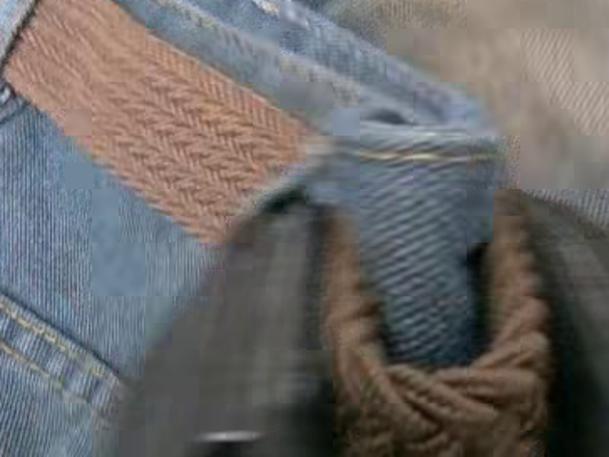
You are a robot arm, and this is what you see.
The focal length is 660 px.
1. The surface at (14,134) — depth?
approximately 0.140 m
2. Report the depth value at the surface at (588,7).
approximately 0.097 m
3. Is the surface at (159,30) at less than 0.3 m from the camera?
yes
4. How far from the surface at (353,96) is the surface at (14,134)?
approximately 0.080 m
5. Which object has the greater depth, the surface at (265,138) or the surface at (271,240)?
the surface at (265,138)
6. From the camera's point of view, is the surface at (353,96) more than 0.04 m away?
yes
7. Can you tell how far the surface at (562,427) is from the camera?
approximately 0.065 m
